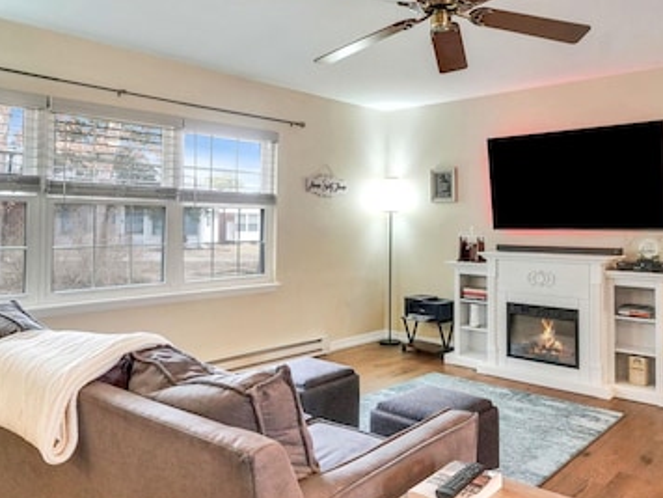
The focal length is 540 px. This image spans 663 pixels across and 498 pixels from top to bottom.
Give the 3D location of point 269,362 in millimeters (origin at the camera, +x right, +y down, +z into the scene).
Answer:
(-518, 984, 4730)

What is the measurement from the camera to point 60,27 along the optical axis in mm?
3569

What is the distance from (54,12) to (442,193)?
343 centimetres

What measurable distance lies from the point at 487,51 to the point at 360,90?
4.74 feet

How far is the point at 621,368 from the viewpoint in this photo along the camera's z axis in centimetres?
404

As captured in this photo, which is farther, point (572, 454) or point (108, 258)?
point (108, 258)

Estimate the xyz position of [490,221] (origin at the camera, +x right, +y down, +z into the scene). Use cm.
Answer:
(150, -26, 497)

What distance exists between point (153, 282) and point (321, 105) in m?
2.26

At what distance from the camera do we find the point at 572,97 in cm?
440

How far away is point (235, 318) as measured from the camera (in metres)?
4.60

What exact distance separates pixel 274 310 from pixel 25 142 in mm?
2243

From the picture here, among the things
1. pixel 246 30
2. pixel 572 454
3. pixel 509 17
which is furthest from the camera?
pixel 246 30

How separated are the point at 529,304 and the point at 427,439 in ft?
10.0

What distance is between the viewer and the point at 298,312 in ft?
16.6

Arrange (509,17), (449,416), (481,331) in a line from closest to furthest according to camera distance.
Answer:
(449,416) < (509,17) < (481,331)

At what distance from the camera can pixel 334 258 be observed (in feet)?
17.6

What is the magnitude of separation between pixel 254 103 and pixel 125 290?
1.84 metres

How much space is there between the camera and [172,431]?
49.0 inches

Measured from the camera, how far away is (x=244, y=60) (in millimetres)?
4115

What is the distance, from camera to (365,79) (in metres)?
4.51

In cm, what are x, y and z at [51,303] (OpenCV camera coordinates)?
(-180, 36, 372)

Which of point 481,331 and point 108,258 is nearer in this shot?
point 108,258
